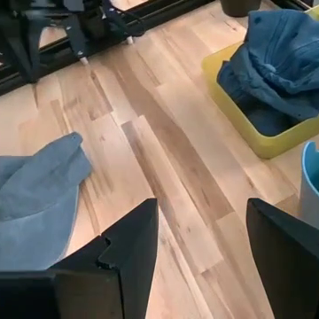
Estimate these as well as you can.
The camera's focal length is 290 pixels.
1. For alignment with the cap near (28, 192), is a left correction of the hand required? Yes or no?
Yes.
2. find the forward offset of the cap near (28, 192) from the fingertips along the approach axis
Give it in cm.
24.3 cm from the fingertips.
